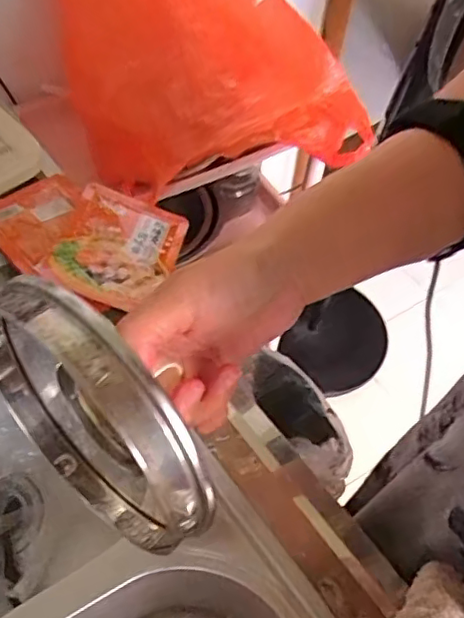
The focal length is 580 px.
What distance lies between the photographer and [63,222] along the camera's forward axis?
0.63 meters

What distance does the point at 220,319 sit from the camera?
288 millimetres

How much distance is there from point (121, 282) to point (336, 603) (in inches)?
14.09

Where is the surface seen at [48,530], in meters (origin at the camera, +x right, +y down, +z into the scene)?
(-0.202, 0.242, 0.576)

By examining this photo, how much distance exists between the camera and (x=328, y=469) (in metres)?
0.63

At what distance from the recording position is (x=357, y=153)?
2.884 ft

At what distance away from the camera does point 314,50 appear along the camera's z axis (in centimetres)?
92.2

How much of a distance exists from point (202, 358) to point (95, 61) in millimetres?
576

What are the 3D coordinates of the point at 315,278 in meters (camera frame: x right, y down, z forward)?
(0.041, -0.011, 0.324)

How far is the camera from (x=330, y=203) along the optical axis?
0.33m

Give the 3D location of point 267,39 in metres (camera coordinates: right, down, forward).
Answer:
(0.037, -0.343, 0.915)

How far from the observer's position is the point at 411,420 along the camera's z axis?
149.1 cm

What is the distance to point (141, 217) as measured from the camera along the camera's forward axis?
67.5 cm

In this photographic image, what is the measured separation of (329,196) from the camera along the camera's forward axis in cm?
33.1

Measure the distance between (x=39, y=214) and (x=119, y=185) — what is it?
0.678 ft
